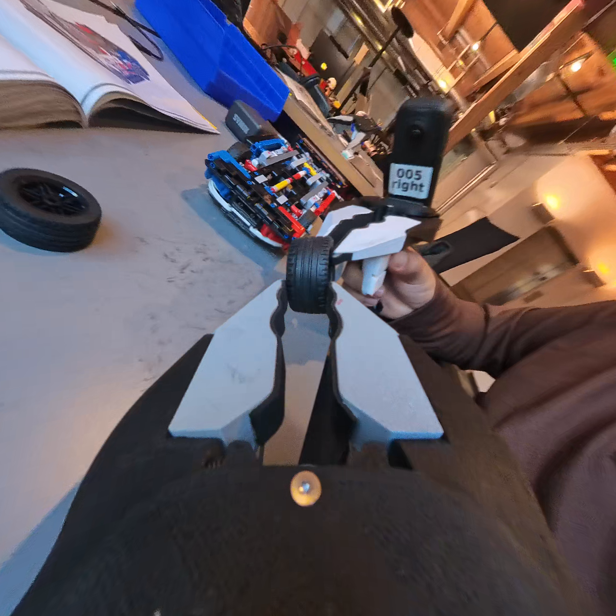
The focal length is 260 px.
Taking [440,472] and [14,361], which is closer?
[440,472]

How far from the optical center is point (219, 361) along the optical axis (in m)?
0.083

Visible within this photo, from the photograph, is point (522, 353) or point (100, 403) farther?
point (522, 353)

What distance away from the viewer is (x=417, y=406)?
0.228 feet

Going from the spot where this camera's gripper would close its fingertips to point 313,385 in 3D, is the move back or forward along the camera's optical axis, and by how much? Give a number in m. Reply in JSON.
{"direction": "forward", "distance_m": 0.076}

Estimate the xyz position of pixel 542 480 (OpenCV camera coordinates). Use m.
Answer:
(0.191, 0.141, 0.211)

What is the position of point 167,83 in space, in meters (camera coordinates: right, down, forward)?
(-0.223, -0.355, 0.409)

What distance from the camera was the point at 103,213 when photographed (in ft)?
0.615

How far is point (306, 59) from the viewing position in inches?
171.97

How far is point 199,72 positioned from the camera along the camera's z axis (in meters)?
0.501

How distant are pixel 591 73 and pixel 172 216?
6.012 m

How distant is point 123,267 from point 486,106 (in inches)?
170.70

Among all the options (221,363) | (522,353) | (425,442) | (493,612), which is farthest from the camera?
(522,353)

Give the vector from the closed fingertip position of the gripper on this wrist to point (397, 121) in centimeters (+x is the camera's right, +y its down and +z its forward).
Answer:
(7.8, -14.7, 7.3)

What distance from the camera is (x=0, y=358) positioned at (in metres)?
0.110

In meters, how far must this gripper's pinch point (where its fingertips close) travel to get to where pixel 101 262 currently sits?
0.133

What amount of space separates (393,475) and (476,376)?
531 mm

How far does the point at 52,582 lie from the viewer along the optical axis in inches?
1.65

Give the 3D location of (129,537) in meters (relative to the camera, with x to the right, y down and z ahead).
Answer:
(-0.030, 0.039, 0.044)

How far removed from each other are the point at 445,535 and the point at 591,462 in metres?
0.264

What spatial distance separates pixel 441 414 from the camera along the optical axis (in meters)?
0.068

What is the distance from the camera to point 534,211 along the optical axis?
496.3 cm

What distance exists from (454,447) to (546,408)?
0.881 feet

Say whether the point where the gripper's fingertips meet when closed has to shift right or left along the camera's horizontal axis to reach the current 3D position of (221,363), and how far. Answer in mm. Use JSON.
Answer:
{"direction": "left", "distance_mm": 27}

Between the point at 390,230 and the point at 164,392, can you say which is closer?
the point at 164,392

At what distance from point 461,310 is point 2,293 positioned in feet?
1.490

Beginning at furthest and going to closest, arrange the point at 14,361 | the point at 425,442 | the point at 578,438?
the point at 578,438
the point at 14,361
the point at 425,442
